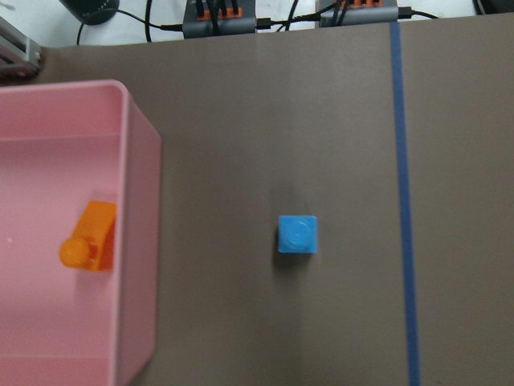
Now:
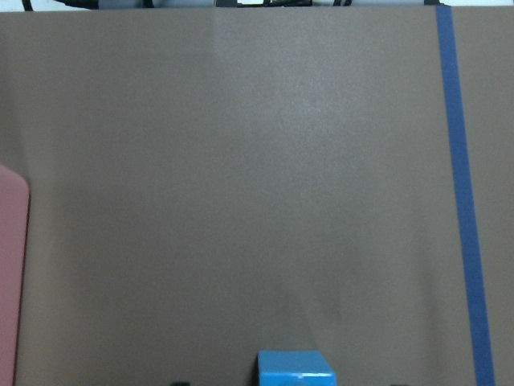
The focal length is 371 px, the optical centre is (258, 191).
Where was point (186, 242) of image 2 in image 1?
[244, 164]
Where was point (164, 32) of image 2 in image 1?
[228, 49]
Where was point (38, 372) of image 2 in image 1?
[171, 229]
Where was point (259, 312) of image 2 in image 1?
[283, 200]
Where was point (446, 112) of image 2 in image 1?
[393, 87]
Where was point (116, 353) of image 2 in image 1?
[210, 220]
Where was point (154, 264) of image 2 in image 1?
[227, 176]
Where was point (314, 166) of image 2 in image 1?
[313, 121]
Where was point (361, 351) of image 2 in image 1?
[338, 219]
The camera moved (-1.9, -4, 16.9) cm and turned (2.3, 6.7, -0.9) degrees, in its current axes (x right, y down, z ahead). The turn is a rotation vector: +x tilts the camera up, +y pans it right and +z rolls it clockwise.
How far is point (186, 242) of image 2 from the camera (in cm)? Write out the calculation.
Match in image 1: (244, 164)
Lens distortion: small
Corrected for the turn = (244, 164) rotated by (-2.3, -6.7, 0.9) degrees = (201, 178)
Disparity in y = 178 − 242 = -64 px
Pixels from centre = 178 − 191 = -13 px
Depth = (focal length × move down − pixels from centre × move ahead) ÷ disparity = (371 × (-4) − (-13) × 16.9) ÷ (-64) = (-1484 − (-219.7)) ÷ (-64) = -1264.3 ÷ (-64) = 19.8 cm
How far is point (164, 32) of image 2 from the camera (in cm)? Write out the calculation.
Match in image 1: (228, 49)
Lens distortion: small
Corrected for the turn = (228, 49) rotated by (-2.3, -6.7, 0.9) degrees = (187, 63)
Disparity in y = 63 − 32 = 31 px
Pixels from centre = 63 − 191 = -128 px
Depth = (focal length × move down − pixels from centre × move ahead) ÷ disparity = (371 × (-4) − (-128) × 16.9) ÷ 31 = (-1484 − (-2163.2)) ÷ 31 = 679.2 ÷ 31 = 21.9 cm
